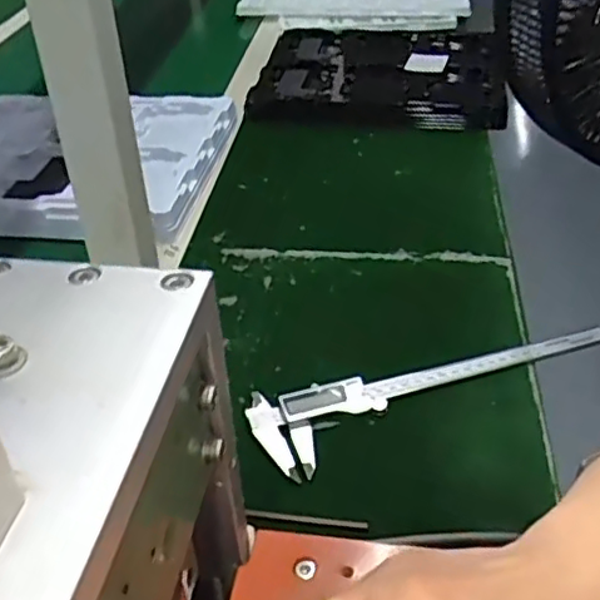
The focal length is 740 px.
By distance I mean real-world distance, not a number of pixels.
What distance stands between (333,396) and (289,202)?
317 millimetres

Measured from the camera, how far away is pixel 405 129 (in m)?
0.89

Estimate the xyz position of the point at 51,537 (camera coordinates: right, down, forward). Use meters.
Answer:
(-0.052, 0.050, 0.158)

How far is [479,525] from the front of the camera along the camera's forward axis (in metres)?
0.42

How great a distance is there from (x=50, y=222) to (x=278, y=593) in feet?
1.63

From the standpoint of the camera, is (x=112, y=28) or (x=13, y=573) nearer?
(x=13, y=573)

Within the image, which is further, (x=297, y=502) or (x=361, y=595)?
(x=297, y=502)

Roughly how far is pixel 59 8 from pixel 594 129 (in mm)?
436

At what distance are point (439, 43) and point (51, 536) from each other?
1007 mm

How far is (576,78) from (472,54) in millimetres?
433

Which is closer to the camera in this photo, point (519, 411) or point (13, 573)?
point (13, 573)

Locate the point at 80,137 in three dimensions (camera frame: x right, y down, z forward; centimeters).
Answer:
(-14.9, -11.1, 50.7)

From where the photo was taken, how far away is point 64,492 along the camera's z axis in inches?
6.56

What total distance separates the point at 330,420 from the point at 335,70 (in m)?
0.61

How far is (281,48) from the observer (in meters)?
1.03

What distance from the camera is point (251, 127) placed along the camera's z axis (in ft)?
2.81

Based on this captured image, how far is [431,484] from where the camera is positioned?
45.5 cm

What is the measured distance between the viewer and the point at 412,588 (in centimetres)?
22.4

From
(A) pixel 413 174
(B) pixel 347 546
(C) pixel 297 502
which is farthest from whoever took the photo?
(A) pixel 413 174

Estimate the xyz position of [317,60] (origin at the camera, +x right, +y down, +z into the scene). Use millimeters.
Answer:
(24, -325, 1002)

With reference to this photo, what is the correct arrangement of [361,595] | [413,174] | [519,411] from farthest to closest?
[413,174] → [519,411] → [361,595]

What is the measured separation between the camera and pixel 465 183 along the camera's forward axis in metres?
0.81

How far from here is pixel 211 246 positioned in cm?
68.5
